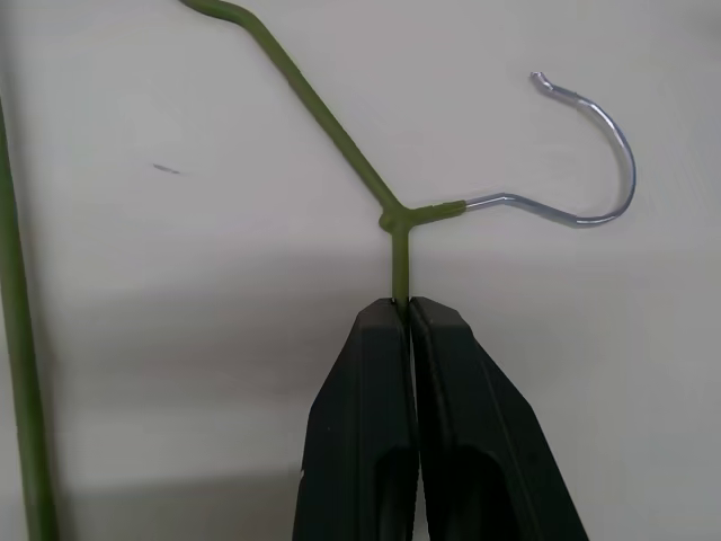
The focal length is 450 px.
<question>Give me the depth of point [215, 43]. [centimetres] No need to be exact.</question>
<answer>11 centimetres.</answer>
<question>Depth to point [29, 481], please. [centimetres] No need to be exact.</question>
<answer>8 centimetres.</answer>
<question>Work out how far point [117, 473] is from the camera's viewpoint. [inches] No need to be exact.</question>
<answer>3 inches.</answer>
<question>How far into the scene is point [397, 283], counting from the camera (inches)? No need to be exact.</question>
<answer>4 inches.</answer>
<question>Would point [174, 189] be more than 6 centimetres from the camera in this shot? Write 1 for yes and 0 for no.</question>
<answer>1</answer>
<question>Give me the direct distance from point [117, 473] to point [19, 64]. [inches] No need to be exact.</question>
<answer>4 inches.</answer>
